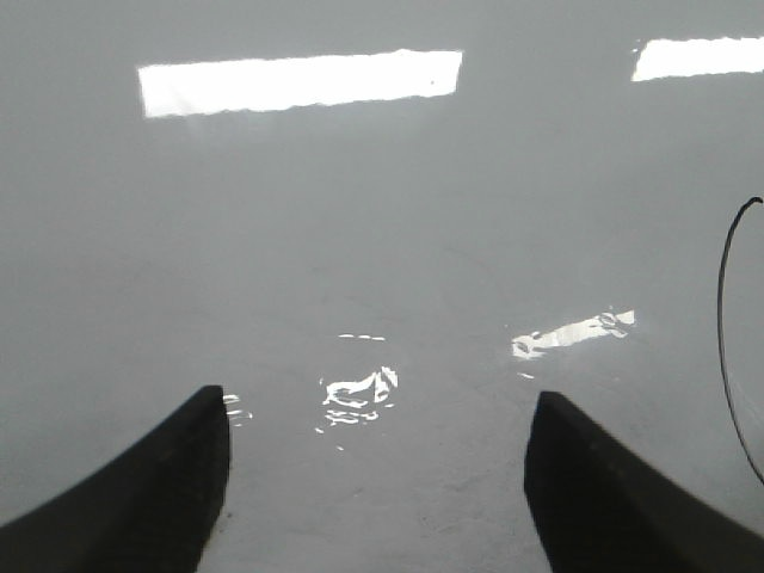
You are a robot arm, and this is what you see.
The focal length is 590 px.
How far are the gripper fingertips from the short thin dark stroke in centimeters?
Approx. 23.1 centimetres

